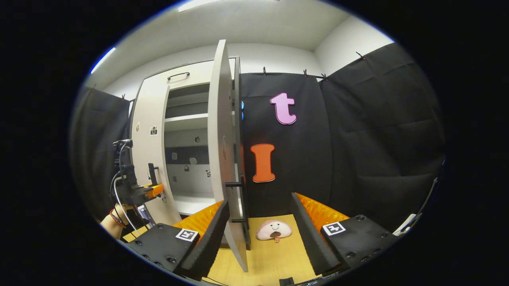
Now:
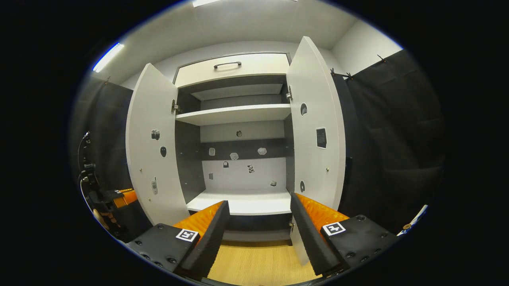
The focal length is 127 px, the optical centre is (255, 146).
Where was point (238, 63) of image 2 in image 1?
[187, 74]
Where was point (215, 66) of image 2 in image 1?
[169, 77]
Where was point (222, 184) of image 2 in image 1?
[185, 187]
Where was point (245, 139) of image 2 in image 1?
[203, 145]
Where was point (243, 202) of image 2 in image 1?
[197, 204]
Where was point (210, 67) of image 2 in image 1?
[165, 78]
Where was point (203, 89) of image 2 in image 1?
hidden
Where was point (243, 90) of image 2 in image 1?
[198, 98]
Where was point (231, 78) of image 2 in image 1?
[180, 89]
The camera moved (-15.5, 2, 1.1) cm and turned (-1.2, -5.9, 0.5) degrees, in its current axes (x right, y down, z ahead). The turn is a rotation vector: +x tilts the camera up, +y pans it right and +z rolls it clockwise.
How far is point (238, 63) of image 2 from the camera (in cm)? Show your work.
In image 1: (187, 74)
Lens distortion: too large to triangulate
Estimated depth ~ 34.7 cm
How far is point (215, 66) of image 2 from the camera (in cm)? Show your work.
In image 1: (169, 77)
Lens distortion: too large to triangulate
Estimated depth ~ 34.4 cm
